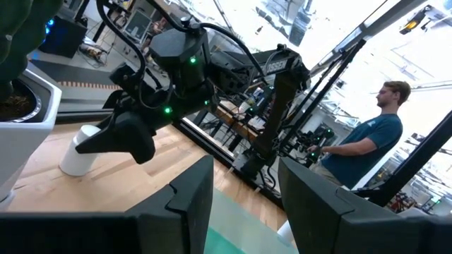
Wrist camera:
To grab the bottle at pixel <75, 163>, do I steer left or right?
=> Left
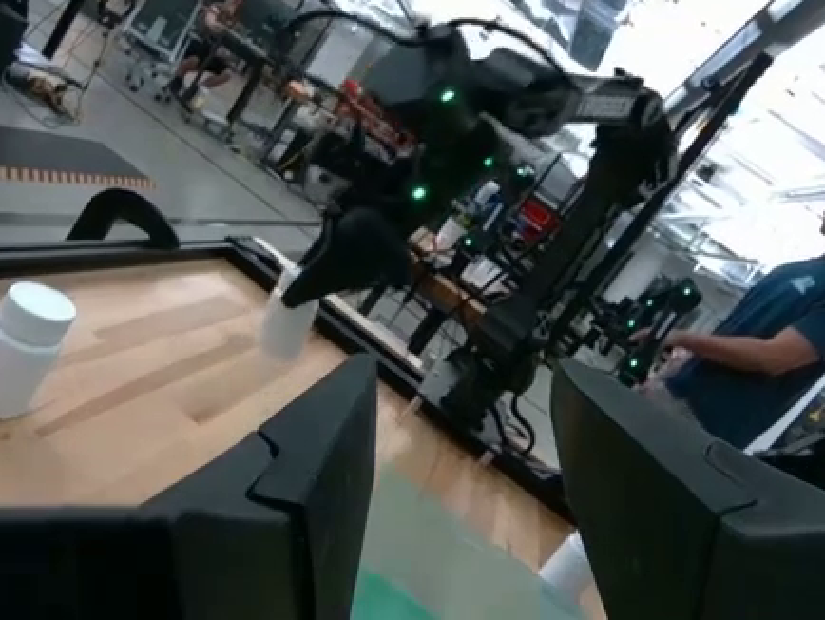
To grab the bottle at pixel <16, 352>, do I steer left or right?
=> Left
